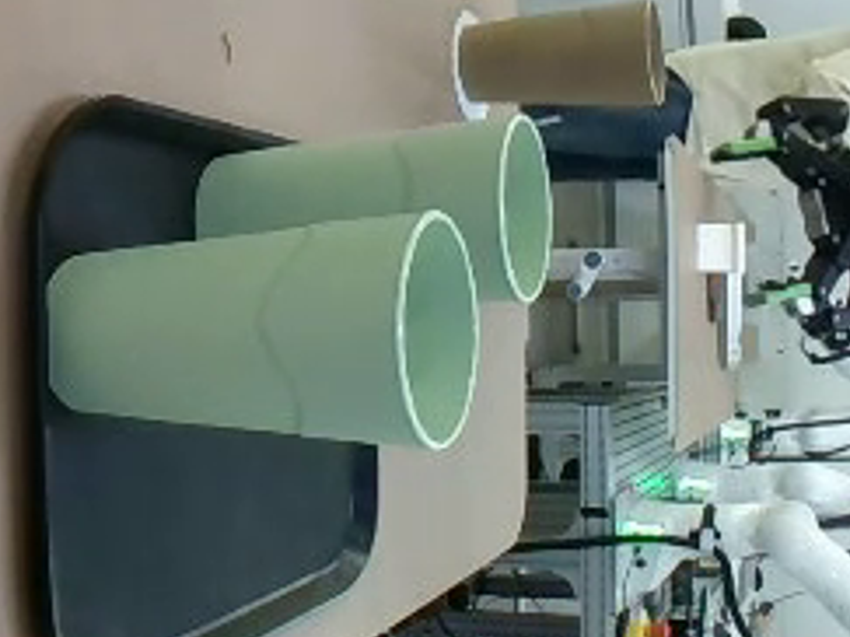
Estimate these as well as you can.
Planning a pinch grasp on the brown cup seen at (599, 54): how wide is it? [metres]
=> 0.070 m
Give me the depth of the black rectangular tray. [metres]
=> 0.619 m
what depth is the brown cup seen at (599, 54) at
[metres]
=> 0.956 m
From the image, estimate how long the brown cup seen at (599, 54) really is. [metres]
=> 0.166 m
